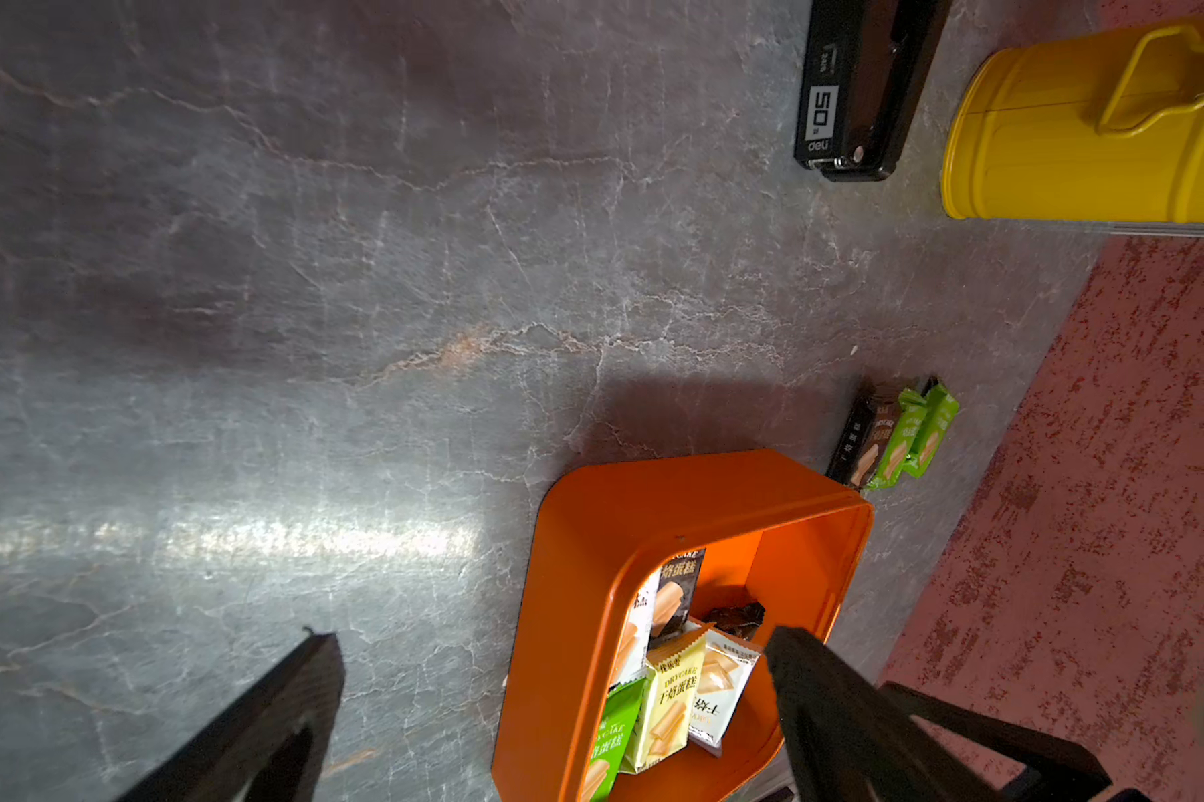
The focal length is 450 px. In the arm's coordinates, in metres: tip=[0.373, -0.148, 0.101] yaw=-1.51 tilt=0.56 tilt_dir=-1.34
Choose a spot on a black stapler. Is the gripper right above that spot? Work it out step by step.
Black stapler: at (871, 40)
Spot straight below the gripper: (430, 465)
Error right in the picture ≈ 0.185 m
Error up in the picture ≈ 0.139 m
Picture right, in the arm's axes = (cos(yaw), sin(yaw)) = (cos(-1.51), sin(-1.51)) = (0.061, -0.998)
Picture up, in the arm's axes = (-sin(yaw), cos(yaw)) = (0.998, 0.061)
Move = error right * picture right + error up * picture up = 0.185 * (0.061, -0.998) + 0.139 * (0.998, 0.061) = (0.150, -0.176) m
Goal = tip + move = (0.373, -0.148) + (0.150, -0.176) = (0.523, -0.324) m
Distance to move = sqrt(0.150^2 + (-0.176)^2) = 0.231 m
Lined up (within 0.02 m)? 0.231 >= 0.02, so no
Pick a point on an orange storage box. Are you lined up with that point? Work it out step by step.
Orange storage box: at (778, 522)
Spot straight below the gripper: (430, 465)
Error right in the picture ≈ 0.128 m
Error up in the picture ≈ -0.036 m
Picture right, in the arm's axes = (cos(yaw), sin(yaw)) = (cos(-1.51), sin(-1.51)) = (0.061, -0.998)
Picture up, in the arm's axes = (-sin(yaw), cos(yaw)) = (0.998, 0.061)
Move = error right * picture right + error up * picture up = 0.128 * (0.061, -0.998) + (-0.036) * (0.998, 0.061) = (-0.028, -0.130) m
Goal = tip + move = (0.373, -0.148) + (-0.028, -0.130) = (0.345, -0.278) m
Distance to move = sqrt((-0.028)^2 + (-0.130)^2) = 0.133 m
Lined up (within 0.02 m)? 0.133 >= 0.02, so no
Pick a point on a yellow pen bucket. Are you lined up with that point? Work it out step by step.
Yellow pen bucket: at (1077, 135)
Spot straight below the gripper: (430, 465)
Error right in the picture ≈ 0.327 m
Error up in the picture ≈ 0.111 m
Picture right, in the arm's axes = (cos(yaw), sin(yaw)) = (cos(-1.51), sin(-1.51)) = (0.061, -0.998)
Picture up, in the arm's axes = (-sin(yaw), cos(yaw)) = (0.998, 0.061)
Move = error right * picture right + error up * picture up = 0.327 * (0.061, -0.998) + 0.111 * (0.998, 0.061) = (0.131, -0.320) m
Goal = tip + move = (0.373, -0.148) + (0.131, -0.320) = (0.504, -0.468) m
Distance to move = sqrt(0.131^2 + (-0.320)^2) = 0.346 m
Lined up (within 0.02 m)? 0.346 >= 0.02, so no
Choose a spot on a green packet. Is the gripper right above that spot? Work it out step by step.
Green packet: at (912, 402)
Spot straight below the gripper: (430, 465)
Error right in the picture ≈ 0.371 m
Error up in the picture ≈ -0.054 m, ignoring height (the point only appears above the landing spot because of the viewpoint)
Picture right, in the arm's axes = (cos(yaw), sin(yaw)) = (cos(-1.51), sin(-1.51)) = (0.061, -0.998)
Picture up, in the arm's axes = (-sin(yaw), cos(yaw)) = (0.998, 0.061)
Move = error right * picture right + error up * picture up = 0.371 * (0.061, -0.998) + (-0.054) * (0.998, 0.061) = (-0.031, -0.374) m
Goal = tip + move = (0.373, -0.148) + (-0.031, -0.374) = (0.342, -0.522) m
Distance to move = sqrt((-0.031)^2 + (-0.374)^2) = 0.375 m
Lined up (within 0.02 m)? 0.375 >= 0.02, so no
